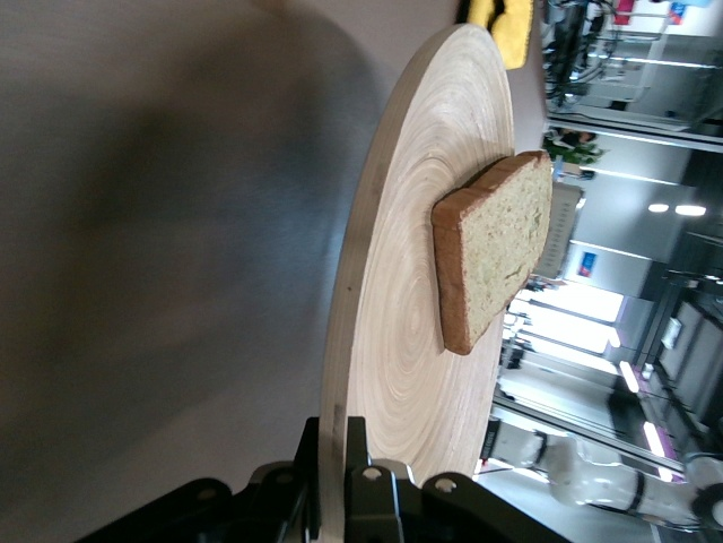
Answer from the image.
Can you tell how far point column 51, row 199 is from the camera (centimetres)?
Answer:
11.5
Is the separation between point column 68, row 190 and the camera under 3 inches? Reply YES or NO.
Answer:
NO.
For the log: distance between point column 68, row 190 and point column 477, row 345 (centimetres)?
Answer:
27.5
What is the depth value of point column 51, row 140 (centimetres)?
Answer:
11.1
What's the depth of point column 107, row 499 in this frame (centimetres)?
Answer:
16.1
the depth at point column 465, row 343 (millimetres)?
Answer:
273
